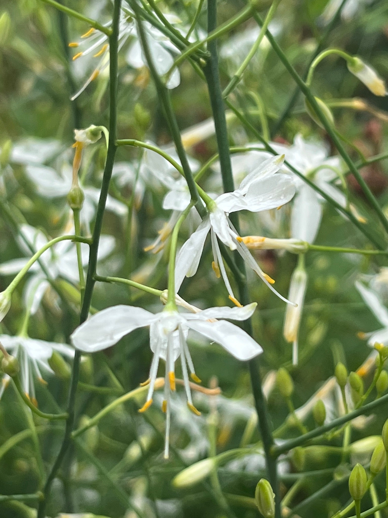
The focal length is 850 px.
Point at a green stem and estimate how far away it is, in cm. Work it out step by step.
Pixel: (173, 259)
Edges: (168, 309), (190, 203)
Apparent size = √((190 − 168)² + (309 − 203)²) = 108 px
True size ≈ 1.5 cm
Distance = focal length × true size / apparent size = 850 × 1.5 / 108 = 11.8 cm
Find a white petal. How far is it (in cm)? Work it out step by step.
Pixel: (109, 327)
Edges: (72, 342), (148, 311)
Apparent size = √((148 − 72)² + (342 − 311)²) = 82 px
True size ≈ 1.1 cm
Distance = focal length × true size / apparent size = 850 × 1.1 / 82 = 11.4 cm
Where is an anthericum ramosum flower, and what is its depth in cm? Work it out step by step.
Pixel: (169, 342)
Edges: (71, 338), (257, 343)
Apparent size = √((257 − 71)² + (343 − 338)²) = 186 px
True size ≈ 2.6 cm
Distance = focal length × true size / apparent size = 850 × 2.6 / 186 = 11.9 cm
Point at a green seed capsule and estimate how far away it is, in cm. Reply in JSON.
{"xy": [357, 482], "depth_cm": 12.9}
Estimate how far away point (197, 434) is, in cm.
22.3
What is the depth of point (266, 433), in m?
0.145
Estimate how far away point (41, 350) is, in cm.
16.1
